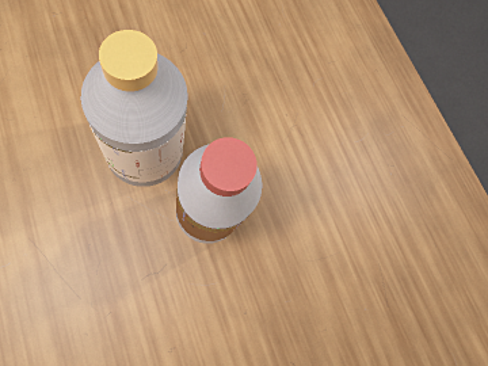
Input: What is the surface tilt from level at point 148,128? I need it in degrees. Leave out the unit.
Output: 56
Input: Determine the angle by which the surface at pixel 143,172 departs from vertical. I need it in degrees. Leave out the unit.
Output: 0
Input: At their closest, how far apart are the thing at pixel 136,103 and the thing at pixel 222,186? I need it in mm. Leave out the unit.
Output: 16
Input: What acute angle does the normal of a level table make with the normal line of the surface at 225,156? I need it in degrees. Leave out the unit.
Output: 0
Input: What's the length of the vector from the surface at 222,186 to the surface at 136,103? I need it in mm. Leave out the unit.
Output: 68
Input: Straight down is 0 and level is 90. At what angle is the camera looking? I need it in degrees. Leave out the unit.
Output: 18
